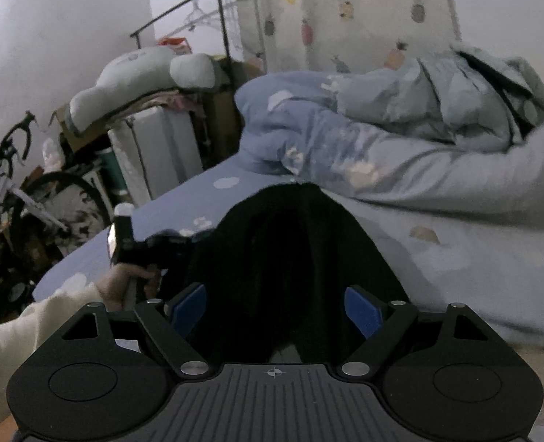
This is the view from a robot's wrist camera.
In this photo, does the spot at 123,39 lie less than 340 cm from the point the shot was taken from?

Yes.

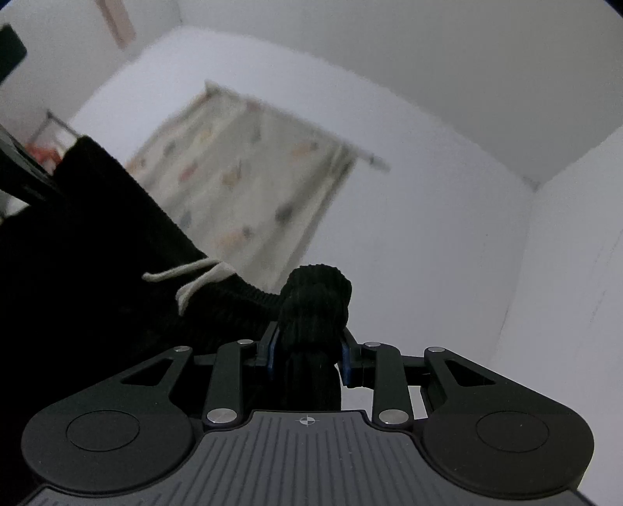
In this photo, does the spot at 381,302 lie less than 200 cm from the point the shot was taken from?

Yes.

